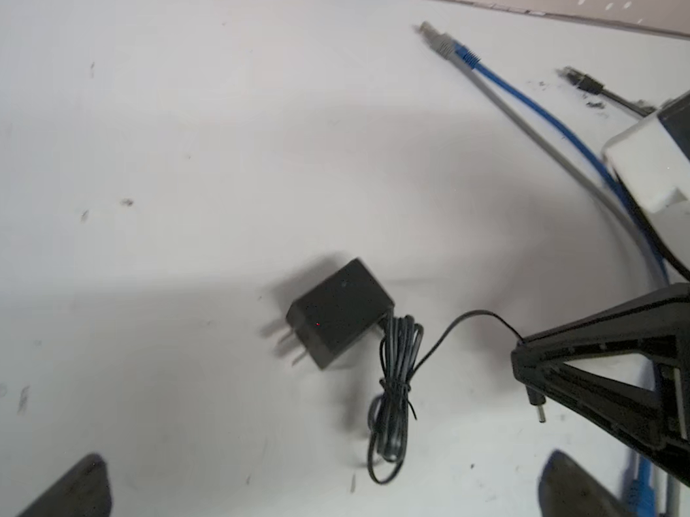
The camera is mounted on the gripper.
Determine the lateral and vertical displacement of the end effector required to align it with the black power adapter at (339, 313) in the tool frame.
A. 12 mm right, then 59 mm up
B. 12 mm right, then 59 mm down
B
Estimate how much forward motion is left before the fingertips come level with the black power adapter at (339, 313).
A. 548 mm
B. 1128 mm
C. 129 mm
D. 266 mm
C
